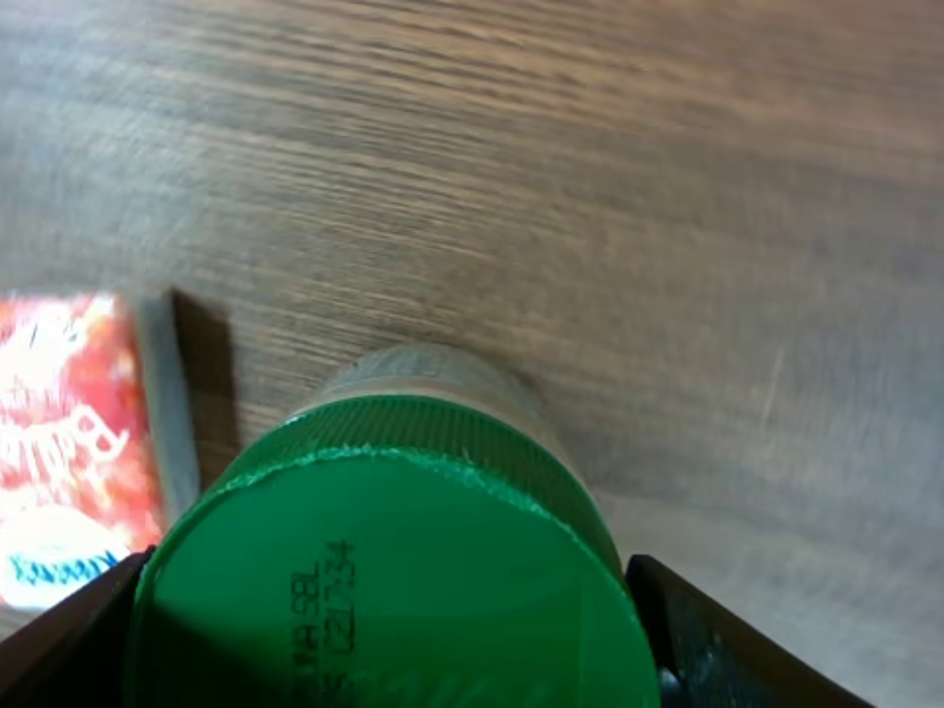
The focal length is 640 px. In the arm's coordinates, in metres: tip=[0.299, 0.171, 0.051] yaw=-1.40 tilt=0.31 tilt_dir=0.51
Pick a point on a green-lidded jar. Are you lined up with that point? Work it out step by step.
Green-lidded jar: pixel (386, 569)
Where the gripper would land: (389, 586)
Error right in the picture ≈ 0.002 m
Error up in the picture ≈ 0.013 m
Picture right, in the arm's axes = (cos(yaw), sin(yaw)) = (cos(-1.40), sin(-1.40)) = (0.170, -0.985)
Picture up, in the arm's axes = (-sin(yaw), cos(yaw)) = (0.985, 0.170)
Move = error right * picture right + error up * picture up = 0.002 * (0.170, -0.985) + 0.013 * (0.985, 0.170) = (0.013, 0.000) m
New position = tip + move = (0.299, 0.171) + (0.013, 0.000) = (0.312, 0.171) m
Length of the move = sqrt(0.013^2 + 0.000^2) = 0.013 m
Lined up (within 0.02 m)? 0.013 < 0.02, so yes
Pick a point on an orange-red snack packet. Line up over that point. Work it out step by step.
Orange-red snack packet: pixel (28, 356)
Where the gripper would land: (389, 586)
Error right in the picture ≈ -0.082 m
Error up in the picture ≈ 0.028 m
Picture right, in the arm's axes = (cos(yaw), sin(yaw)) = (cos(-1.40), sin(-1.40)) = (0.170, -0.985)
Picture up, in the arm's axes = (-sin(yaw), cos(yaw)) = (0.985, 0.170)
Move = error right * picture right + error up * picture up = -0.082 * (0.170, -0.985) + 0.028 * (0.985, 0.170) = (0.014, 0.086) m
New position = tip + move = (0.299, 0.171) + (0.014, 0.086) = (0.313, 0.257) m
Length of the move = sqrt(0.014^2 + 0.086^2) = 0.087 m
Lined up before moving (within 0.02 m)? 0.087 >= 0.02, so no
